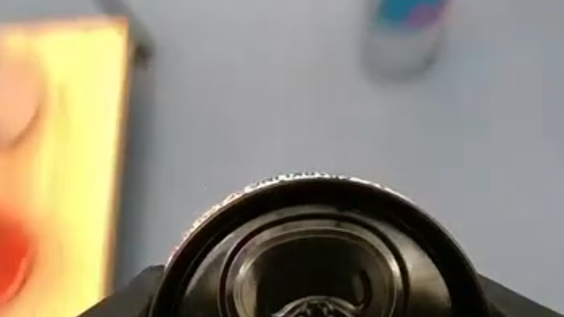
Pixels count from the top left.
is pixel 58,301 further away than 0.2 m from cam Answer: yes
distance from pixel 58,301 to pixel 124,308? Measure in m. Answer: about 0.27 m
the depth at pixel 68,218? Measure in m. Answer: about 0.33 m
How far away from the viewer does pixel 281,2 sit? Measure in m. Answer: about 0.42 m
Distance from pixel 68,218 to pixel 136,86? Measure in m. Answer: about 0.13 m
